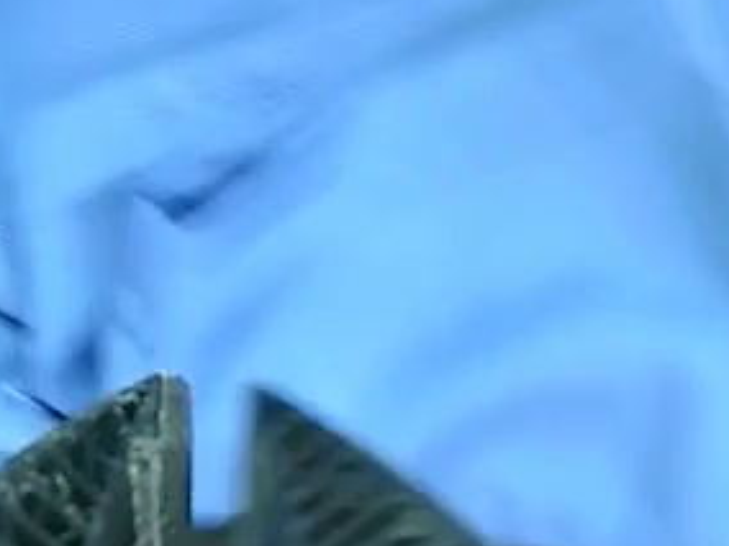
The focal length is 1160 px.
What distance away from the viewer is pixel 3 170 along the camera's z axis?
0.699 ft

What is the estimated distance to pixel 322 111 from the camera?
219mm

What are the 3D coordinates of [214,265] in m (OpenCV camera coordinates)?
(-0.028, -0.001, 0.216)

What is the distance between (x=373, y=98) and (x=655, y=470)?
0.088m

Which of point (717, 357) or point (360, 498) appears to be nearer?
point (360, 498)

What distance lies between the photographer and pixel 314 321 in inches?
8.71

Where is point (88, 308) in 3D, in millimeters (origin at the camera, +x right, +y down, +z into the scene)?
(-52, 7, 217)

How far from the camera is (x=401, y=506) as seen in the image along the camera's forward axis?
0.108 meters

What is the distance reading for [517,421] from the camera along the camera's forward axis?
0.747 feet

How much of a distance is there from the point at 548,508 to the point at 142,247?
92mm

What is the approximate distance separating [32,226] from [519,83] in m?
0.096

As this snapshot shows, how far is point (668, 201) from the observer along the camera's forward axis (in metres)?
0.227

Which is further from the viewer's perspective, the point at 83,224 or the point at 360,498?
the point at 83,224

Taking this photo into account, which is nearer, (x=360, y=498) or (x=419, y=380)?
(x=360, y=498)

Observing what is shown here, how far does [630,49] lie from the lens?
0.222 metres

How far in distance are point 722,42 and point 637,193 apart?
0.031 m

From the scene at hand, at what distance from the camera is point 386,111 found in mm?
220
